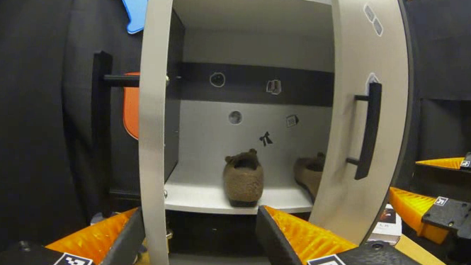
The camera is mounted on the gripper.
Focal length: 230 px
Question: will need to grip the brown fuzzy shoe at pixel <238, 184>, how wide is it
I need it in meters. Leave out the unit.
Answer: 0.081

